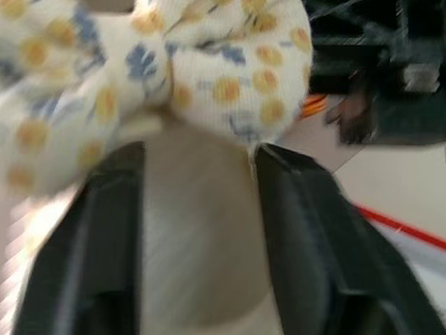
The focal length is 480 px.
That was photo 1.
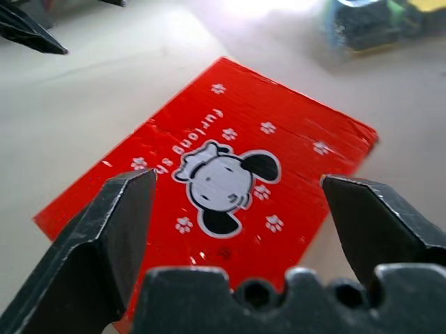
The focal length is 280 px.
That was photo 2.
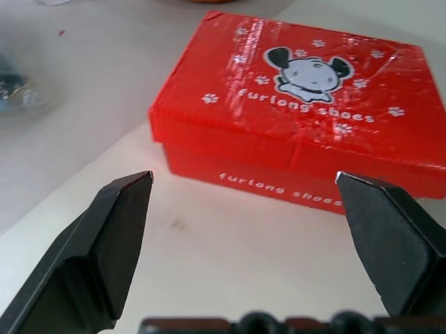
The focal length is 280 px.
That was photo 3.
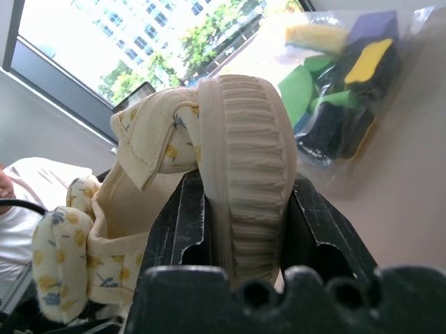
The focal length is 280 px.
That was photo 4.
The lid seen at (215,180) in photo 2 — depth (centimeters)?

approximately 18.8 centimetres

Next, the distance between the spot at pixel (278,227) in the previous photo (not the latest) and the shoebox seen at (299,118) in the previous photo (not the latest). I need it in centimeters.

approximately 8.1 centimetres

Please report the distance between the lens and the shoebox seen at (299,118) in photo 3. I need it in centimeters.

approximately 17.3 centimetres

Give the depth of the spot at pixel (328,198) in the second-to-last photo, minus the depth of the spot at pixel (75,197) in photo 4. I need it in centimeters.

6.0 centimetres

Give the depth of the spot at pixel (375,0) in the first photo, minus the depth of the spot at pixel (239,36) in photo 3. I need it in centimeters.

-10.4 centimetres

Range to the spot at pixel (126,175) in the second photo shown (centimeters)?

approximately 8.3 centimetres

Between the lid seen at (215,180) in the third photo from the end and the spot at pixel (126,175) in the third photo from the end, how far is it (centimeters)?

approximately 10.8 centimetres

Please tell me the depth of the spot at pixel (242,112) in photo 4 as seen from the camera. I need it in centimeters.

approximately 7.4 centimetres

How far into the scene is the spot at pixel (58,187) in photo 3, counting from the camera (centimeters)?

approximately 21.6 centimetres

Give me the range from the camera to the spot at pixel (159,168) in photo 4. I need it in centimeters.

approximately 9.0 centimetres

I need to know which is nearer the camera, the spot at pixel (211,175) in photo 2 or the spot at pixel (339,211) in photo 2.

the spot at pixel (339,211) in photo 2

